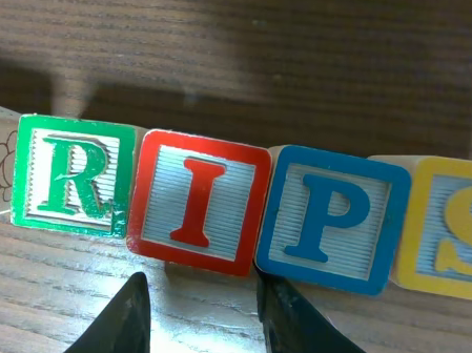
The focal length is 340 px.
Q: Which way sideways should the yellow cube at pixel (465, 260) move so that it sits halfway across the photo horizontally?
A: left
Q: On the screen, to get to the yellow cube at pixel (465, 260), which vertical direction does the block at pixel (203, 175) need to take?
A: down
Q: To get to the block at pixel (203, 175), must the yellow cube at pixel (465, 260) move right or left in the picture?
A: left
